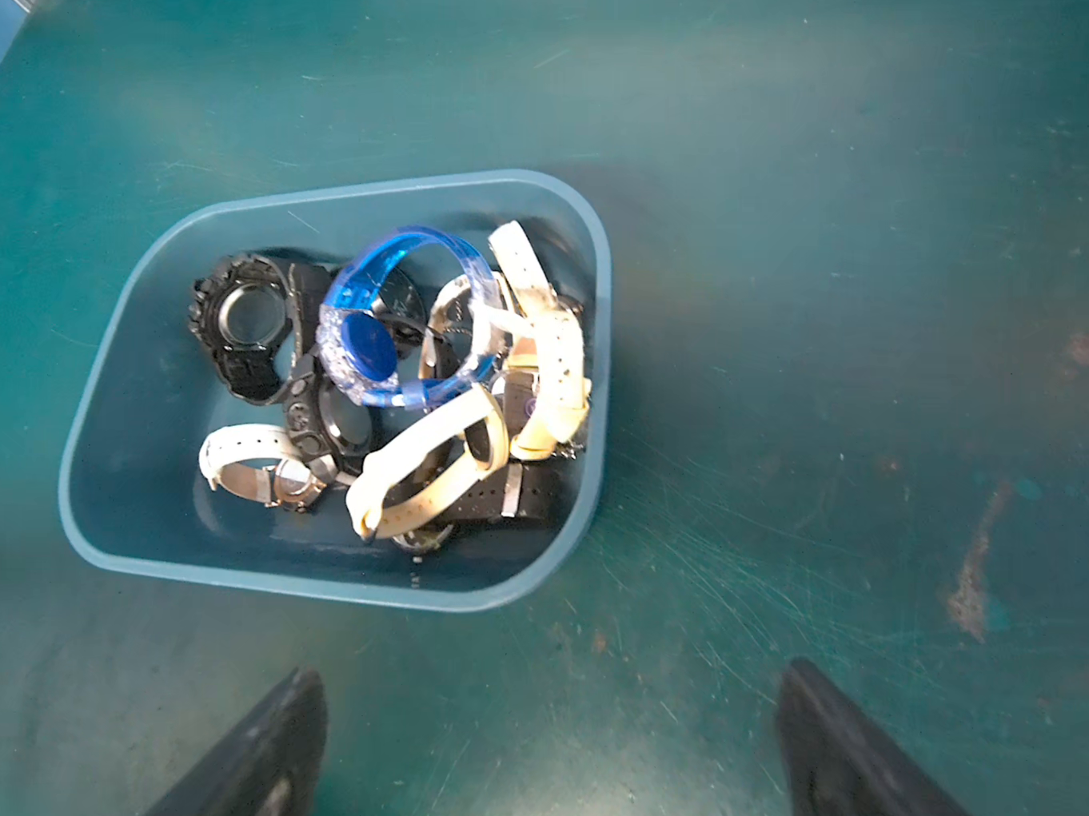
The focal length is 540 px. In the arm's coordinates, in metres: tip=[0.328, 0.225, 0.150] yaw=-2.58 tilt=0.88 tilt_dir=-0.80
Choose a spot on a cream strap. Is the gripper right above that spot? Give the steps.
Cream strap: at (390, 464)
Where the gripper would land: (620, 676)
Gap right in the picture ≈ -0.081 m
Gap up in the picture ≈ 0.074 m
Picture right, in the arm's axes = (cos(yaw), sin(yaw)) = (cos(-2.58), sin(-2.58)) = (-0.846, -0.533)
Picture up, in the arm's axes = (-sin(yaw), cos(yaw)) = (0.533, -0.846)
Move = gap right × picture right + gap up × picture up = -0.081 × (-0.846, -0.533) + 0.074 × (0.533, -0.846) = (0.108, -0.019) m
Target = tip + move = (0.328, 0.225) + (0.108, -0.019) = (0.436, 0.206) m
Distance to move = √(0.108² + (-0.019)²) = 0.110 m
Lined up (within 0.02 m)? 0.110 ≥ 0.02, so no
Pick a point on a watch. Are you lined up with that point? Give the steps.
Watch: at (262, 291)
Where the gripper would land: (620, 676)
Gap right in the picture ≈ -0.170 m
Gap up in the picture ≈ 0.169 m
Picture right, in the arm's axes = (cos(yaw), sin(yaw)) = (cos(-2.58), sin(-2.58)) = (-0.846, -0.533)
Picture up, in the arm's axes = (-sin(yaw), cos(yaw)) = (0.533, -0.846)
Move = gap right × picture right + gap up × picture up = -0.170 × (-0.846, -0.533) + 0.169 × (0.533, -0.846) = (0.234, -0.052) m
Target = tip + move = (0.328, 0.225) + (0.234, -0.052) = (0.562, 0.173) m
Distance to move = √(0.234² + (-0.052)²) = 0.240 m
Lined up (within 0.02 m)? 0.240 ≥ 0.02, so no
